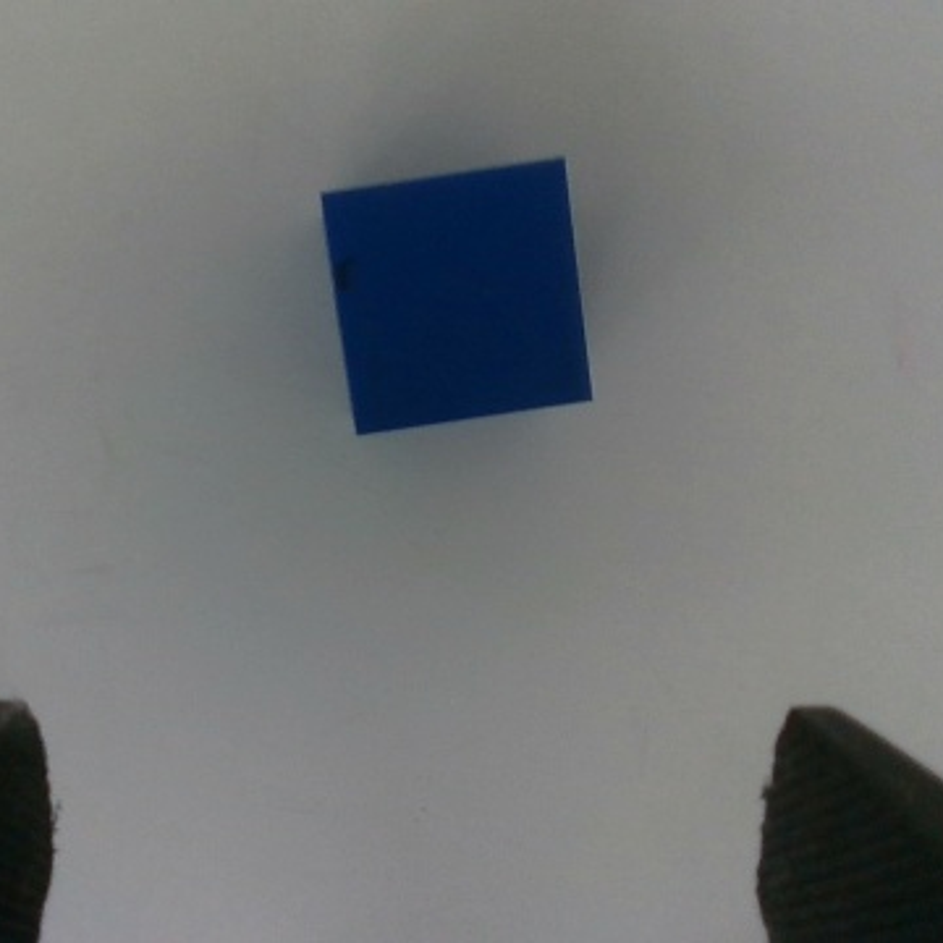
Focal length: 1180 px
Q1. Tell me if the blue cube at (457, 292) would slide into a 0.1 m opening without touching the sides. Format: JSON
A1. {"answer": true}

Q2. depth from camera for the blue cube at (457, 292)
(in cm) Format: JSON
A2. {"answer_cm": 23.4}

